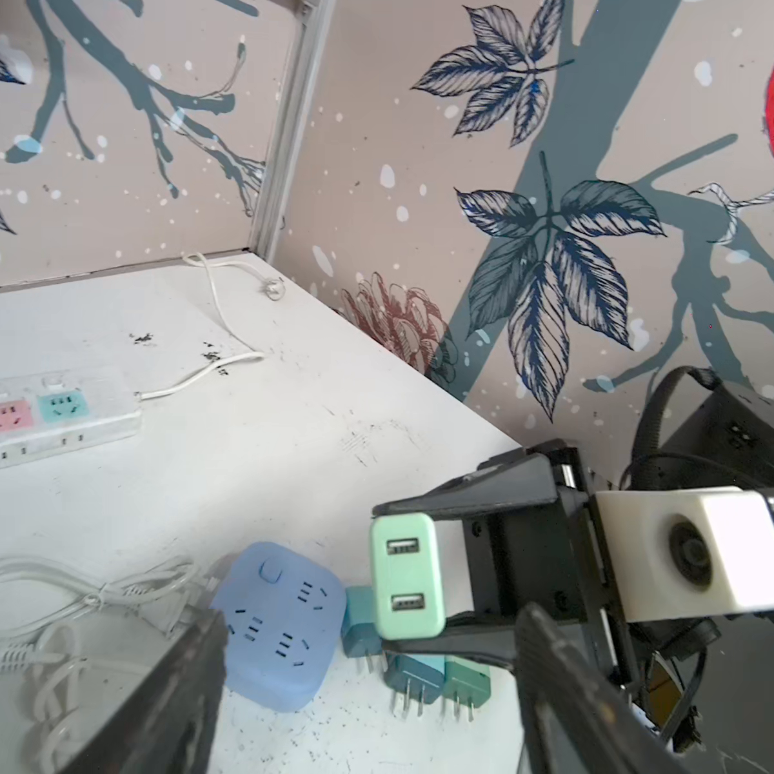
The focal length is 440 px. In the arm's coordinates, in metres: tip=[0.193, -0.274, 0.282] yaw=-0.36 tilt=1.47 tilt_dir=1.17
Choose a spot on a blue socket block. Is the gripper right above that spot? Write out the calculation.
Blue socket block: pixel (278, 598)
Where the gripper would land: below the picture
Offset right in the picture ≈ 0.015 m
Offset up in the picture ≈ 0.150 m
Picture right, in the arm's axes = (cos(yaw), sin(yaw)) = (cos(-0.36), sin(-0.36)) = (0.936, -0.352)
Picture up, in the arm's axes = (-sin(yaw), cos(yaw)) = (0.352, 0.936)
Move = offset right · picture right + offset up · picture up = 0.015 · (0.936, -0.352) + 0.150 · (0.352, 0.936) = (0.067, 0.135) m
Target = tip + move = (0.193, -0.274) + (0.067, 0.135) = (0.260, -0.139) m
Length of the move = √(0.067² + 0.135²) = 0.151 m
Lined up (within 0.02 m)? 0.151 ≥ 0.02, so no
